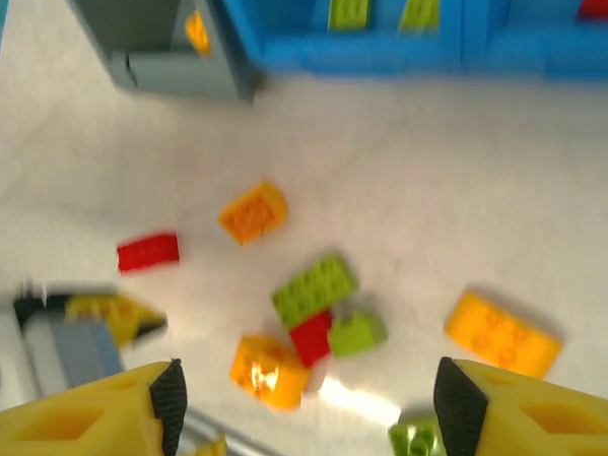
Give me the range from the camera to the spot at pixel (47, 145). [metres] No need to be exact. ~0.51 m
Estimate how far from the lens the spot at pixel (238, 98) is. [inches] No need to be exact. ~12 in
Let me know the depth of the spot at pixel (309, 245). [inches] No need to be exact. ~13 in
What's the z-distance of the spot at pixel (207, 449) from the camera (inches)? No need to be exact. ~8 in
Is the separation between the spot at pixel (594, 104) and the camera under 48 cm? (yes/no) Yes
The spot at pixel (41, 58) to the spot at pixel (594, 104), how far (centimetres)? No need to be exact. ~62 cm
